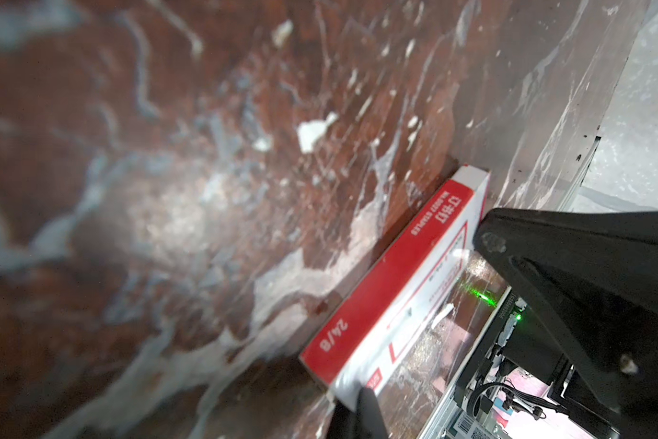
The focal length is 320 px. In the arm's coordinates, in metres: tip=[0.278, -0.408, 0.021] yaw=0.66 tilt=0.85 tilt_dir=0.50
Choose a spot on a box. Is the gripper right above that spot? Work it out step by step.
Box: pixel (354, 354)
Spot straight below the gripper: (328, 385)
Error right in the image ≈ -0.001 m
Error up in the image ≈ 0.027 m
Image right, in the arm's axes = (cos(yaw), sin(yaw)) = (cos(0.66), sin(0.66)) = (0.790, 0.613)
Image up, in the arm's axes = (-sin(yaw), cos(yaw)) = (-0.613, 0.790)
Move = error right · image right + error up · image up = -0.001 · (0.790, 0.613) + 0.027 · (-0.613, 0.790) = (-0.017, 0.021) m
Target = tip + move = (0.278, -0.408) + (-0.017, 0.021) = (0.261, -0.387) m
Length of the move = √((-0.017)² + 0.021²) = 0.027 m
Lined up (within 0.02 m)? 0.027 ≥ 0.02, so no
